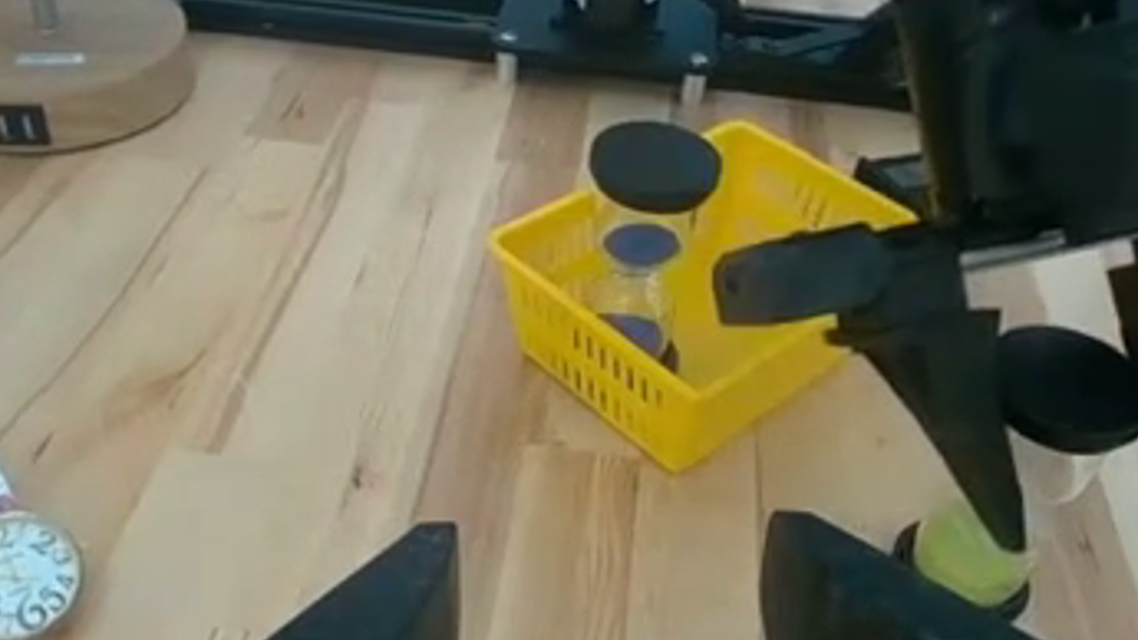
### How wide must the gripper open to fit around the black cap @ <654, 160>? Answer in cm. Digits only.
4.5

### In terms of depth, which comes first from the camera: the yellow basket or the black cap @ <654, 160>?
black cap

